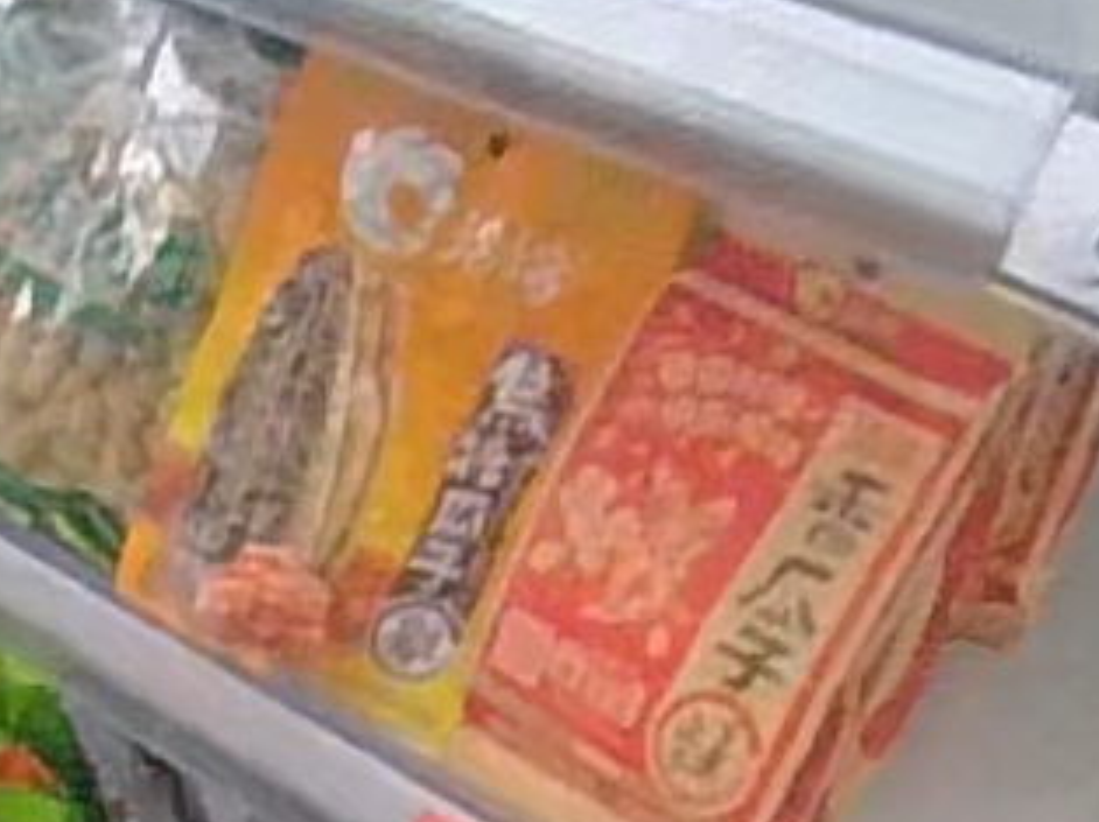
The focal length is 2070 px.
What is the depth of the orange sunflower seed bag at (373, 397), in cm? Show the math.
Endpoints: (506, 123), (258, 670)
True size ~ 21.3 cm
Apparent size = sqrt((506 - 258)**2 + (670 - 123)**2) = 601 px
Distance from the camera = focal length * true size / apparent size = 2070 * 21.3 / 601 = 73.4 cm
